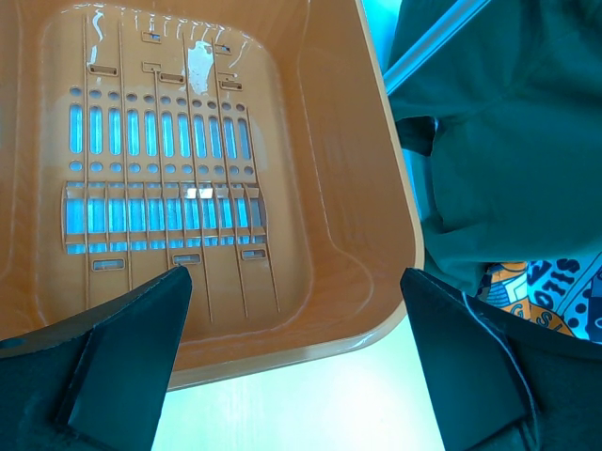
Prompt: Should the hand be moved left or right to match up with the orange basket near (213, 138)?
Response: Left!

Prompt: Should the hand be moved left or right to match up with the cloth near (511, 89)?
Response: Right!

